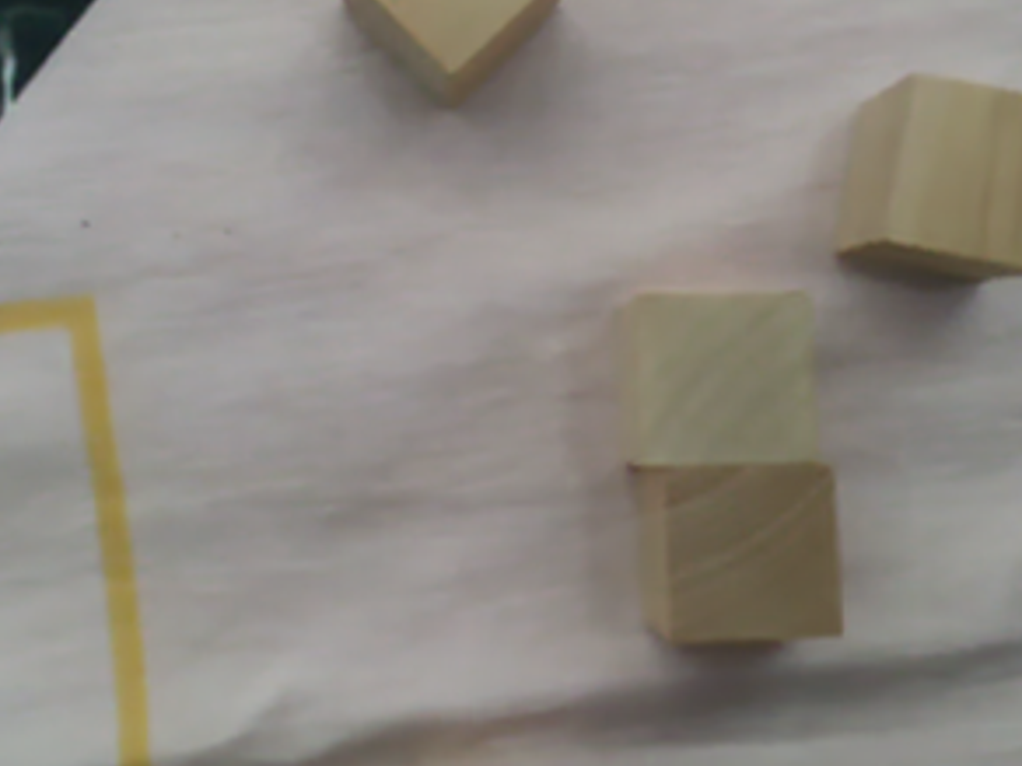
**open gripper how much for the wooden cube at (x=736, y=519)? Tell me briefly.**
I'd say 34 millimetres.

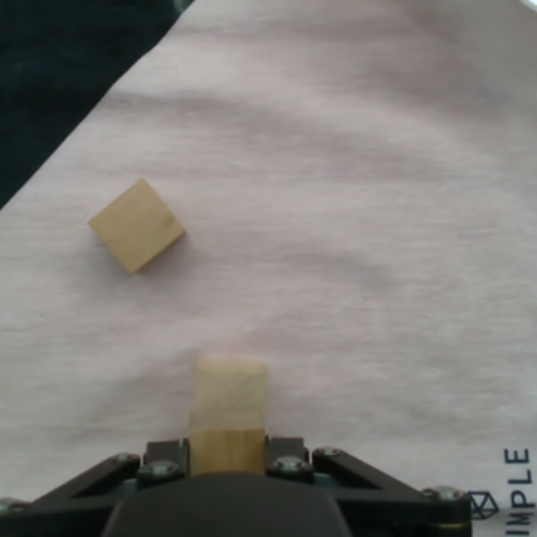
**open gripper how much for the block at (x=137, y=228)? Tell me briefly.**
I'd say 29 millimetres.

